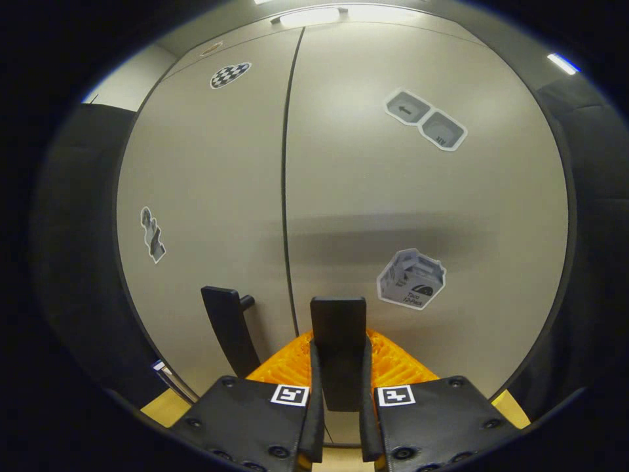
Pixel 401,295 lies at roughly 13.1 cm from the camera.
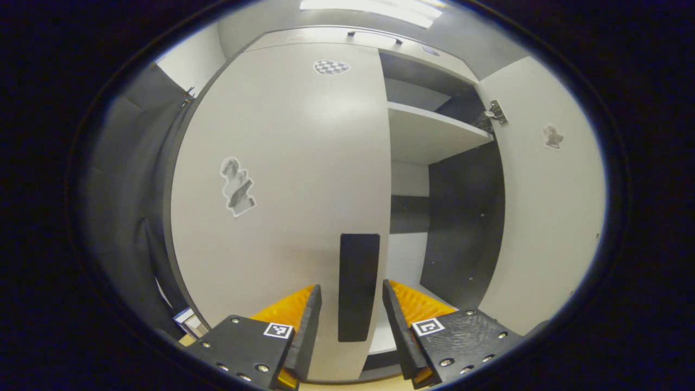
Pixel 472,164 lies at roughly 31.1 cm from the camera.
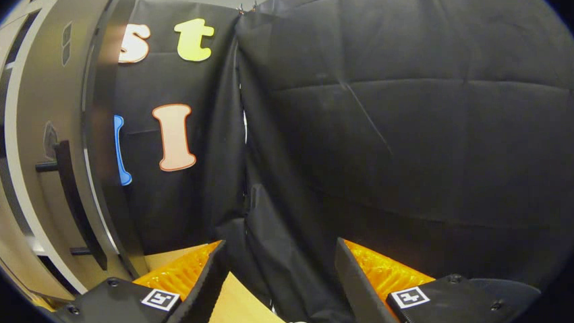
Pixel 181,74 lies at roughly 78.2 cm from the camera.
